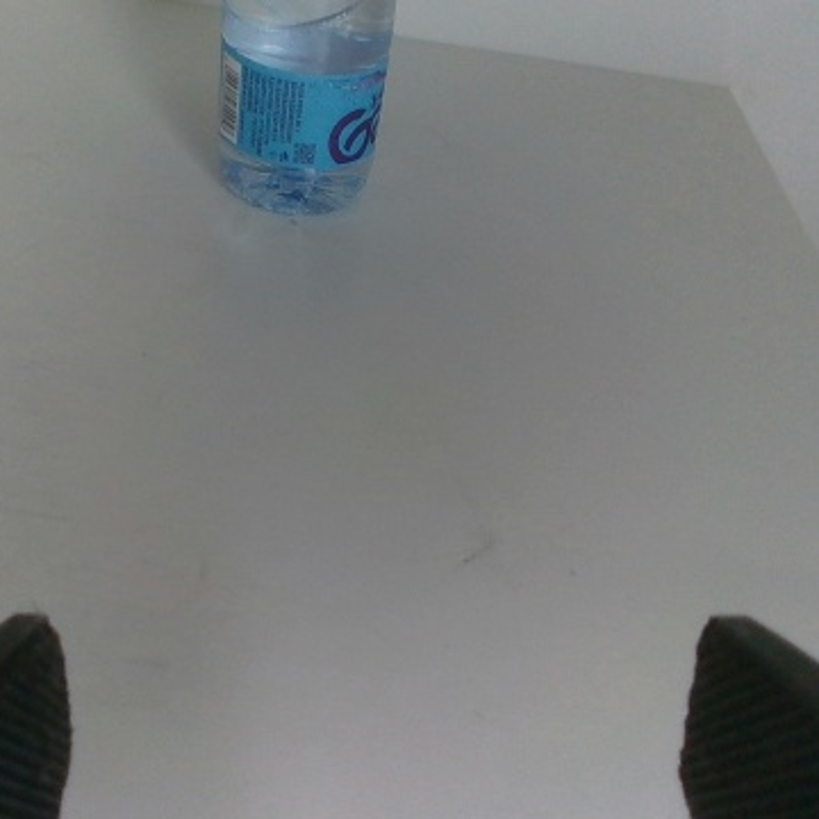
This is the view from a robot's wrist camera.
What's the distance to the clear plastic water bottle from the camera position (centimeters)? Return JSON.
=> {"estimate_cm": 38.6}
